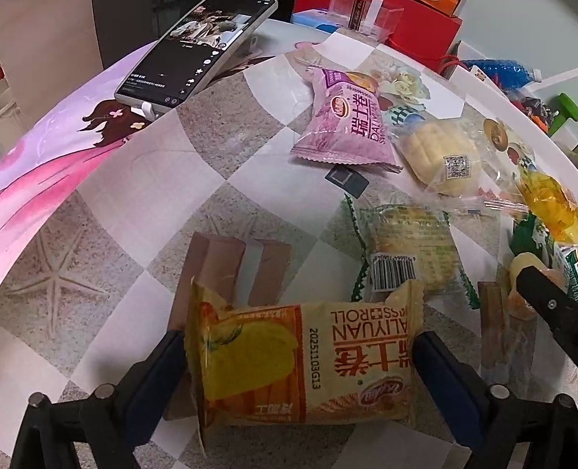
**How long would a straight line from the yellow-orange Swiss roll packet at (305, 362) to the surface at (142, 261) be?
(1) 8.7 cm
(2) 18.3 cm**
1

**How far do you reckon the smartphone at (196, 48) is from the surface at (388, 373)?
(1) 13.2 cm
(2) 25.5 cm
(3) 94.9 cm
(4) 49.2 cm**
2

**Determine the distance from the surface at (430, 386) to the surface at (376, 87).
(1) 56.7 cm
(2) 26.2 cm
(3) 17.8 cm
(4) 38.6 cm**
2

